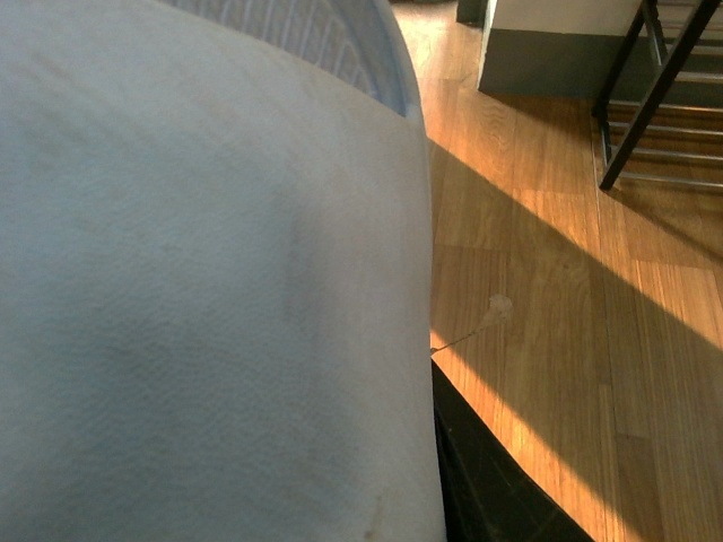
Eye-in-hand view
the point at 686,382 camera range:
55.1 cm
nearer of the point at 98,107 and the point at 690,256:
The point at 98,107
the point at 446,252 depth value:
66.2 cm
the point at 102,88 z distance from camera:
6.4 cm
